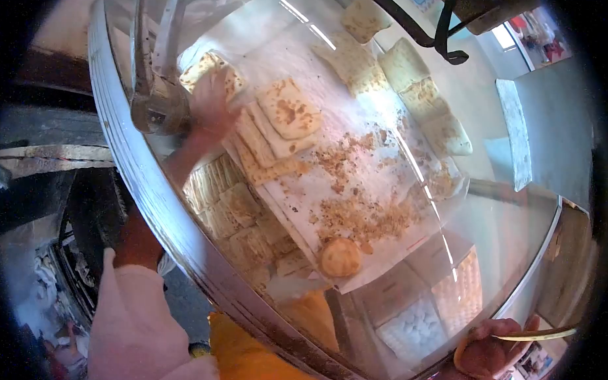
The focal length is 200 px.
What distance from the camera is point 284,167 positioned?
1.516 feet

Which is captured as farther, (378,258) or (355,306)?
(355,306)

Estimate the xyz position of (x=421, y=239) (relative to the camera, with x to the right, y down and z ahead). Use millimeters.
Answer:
(305, 126, 447)

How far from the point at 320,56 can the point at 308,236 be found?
19.02 inches

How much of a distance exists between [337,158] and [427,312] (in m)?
0.831

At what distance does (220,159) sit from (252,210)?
23.1 centimetres

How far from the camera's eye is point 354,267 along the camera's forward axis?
1.490ft

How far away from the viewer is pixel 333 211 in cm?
50.3

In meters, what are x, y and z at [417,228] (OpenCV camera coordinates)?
(0.308, 0.101, 0.476)

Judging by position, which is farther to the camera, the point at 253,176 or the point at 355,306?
the point at 355,306

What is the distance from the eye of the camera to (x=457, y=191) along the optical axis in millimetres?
439

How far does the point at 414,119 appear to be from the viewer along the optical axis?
18.39 inches

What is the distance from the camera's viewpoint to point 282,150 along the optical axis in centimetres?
44.6

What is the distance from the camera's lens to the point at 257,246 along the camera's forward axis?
780 mm

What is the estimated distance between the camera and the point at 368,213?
505mm

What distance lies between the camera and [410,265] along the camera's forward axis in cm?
83.6

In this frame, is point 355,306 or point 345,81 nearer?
point 345,81

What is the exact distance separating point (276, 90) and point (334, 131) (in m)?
0.171

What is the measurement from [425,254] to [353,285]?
2.105 feet

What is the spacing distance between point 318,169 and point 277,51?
34.1 cm

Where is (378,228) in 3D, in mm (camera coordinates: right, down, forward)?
(198, 101, 503)
